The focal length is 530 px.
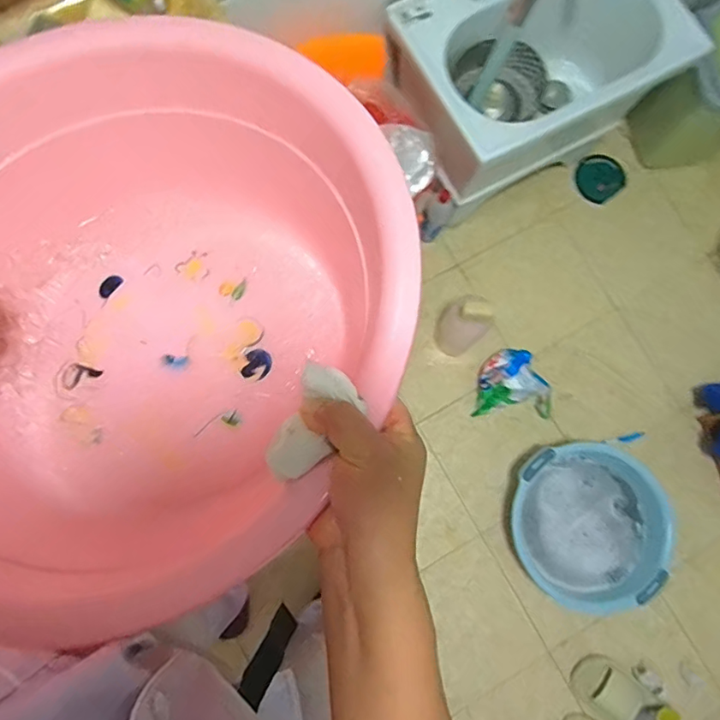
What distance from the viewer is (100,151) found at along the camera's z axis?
0.517 m

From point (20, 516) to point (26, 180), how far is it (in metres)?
0.307

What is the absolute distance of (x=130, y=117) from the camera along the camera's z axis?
0.508 meters

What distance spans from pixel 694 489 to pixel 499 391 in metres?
0.605

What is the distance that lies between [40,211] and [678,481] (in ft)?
5.120

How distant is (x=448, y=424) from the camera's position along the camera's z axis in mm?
1419

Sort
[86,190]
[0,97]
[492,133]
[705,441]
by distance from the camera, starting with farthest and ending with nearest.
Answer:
[705,441]
[492,133]
[86,190]
[0,97]

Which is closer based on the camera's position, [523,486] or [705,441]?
[523,486]

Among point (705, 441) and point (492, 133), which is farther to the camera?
point (705, 441)

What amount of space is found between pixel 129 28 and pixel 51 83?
85 mm

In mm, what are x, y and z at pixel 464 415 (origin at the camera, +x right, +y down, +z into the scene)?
(280, 149, 1417)

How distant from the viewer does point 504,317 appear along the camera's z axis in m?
1.430

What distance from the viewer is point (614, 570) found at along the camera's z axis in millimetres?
1271

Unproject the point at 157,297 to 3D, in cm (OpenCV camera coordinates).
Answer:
(-22.0, -6.8, 58.1)

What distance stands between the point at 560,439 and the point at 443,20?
3.307ft

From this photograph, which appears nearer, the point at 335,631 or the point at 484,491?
the point at 335,631

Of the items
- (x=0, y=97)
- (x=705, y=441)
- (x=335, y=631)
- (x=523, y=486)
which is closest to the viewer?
(x=335, y=631)

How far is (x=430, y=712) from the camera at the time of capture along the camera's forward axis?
278 mm

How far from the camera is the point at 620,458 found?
129.1 centimetres

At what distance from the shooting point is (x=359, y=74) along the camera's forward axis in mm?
985

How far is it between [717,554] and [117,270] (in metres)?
1.574

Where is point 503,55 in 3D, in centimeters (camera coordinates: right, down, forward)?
(28.5, -60.3, 105.4)

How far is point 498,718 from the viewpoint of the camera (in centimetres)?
128.8
